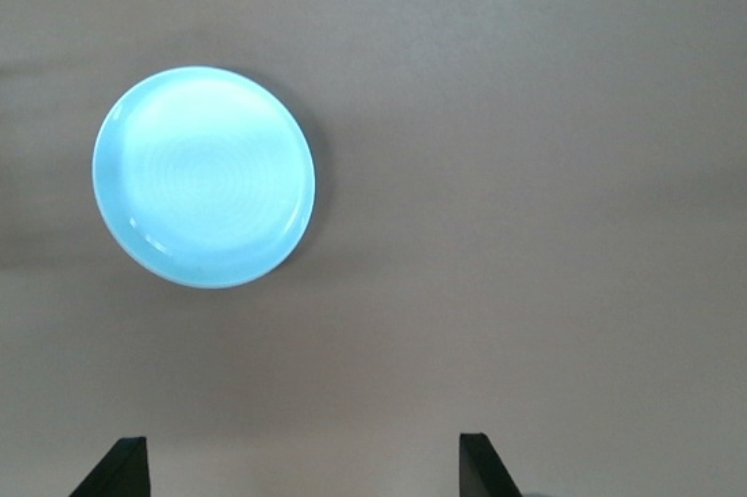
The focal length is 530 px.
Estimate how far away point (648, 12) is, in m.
0.41
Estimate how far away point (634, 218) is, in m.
0.46
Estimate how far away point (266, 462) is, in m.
0.55
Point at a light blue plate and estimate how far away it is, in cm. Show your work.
Position in the image: (203, 168)
Edges: (93, 177), (314, 177)
Size in the image = 314 - 93 = 221 px
True size ≈ 18.6 cm
Distance = focal length × true size / size in the image = 530 × 18.6 / 221 = 44.6 cm
